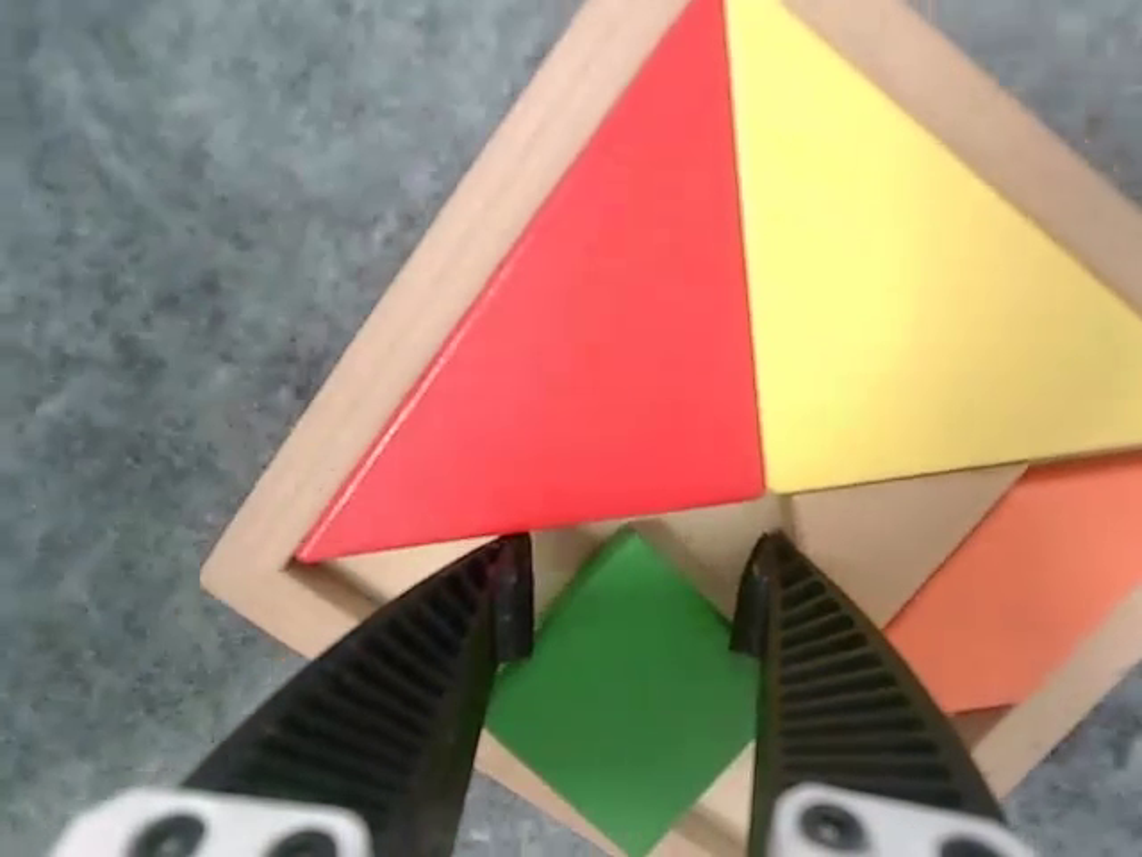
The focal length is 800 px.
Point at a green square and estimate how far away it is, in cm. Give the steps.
Pixel: (625, 716)
Opposite edges: (549, 786), (711, 605)
Span in the image = sqrt((711 - 549)**2 + (786 - 605)**2) = 243 px
Physical span ~ 3.7 cm
Depth = focal length * physical span / span in the image = 800 * 3.7 / 243 = 12.2 cm
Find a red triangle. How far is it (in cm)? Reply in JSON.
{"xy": [589, 341], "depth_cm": 11.1}
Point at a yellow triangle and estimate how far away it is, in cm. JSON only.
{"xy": [910, 288], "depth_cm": 11.0}
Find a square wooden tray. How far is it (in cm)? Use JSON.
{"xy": [486, 234], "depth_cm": 10.9}
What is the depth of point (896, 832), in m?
0.072
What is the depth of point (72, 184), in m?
0.114
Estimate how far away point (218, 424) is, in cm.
12.3
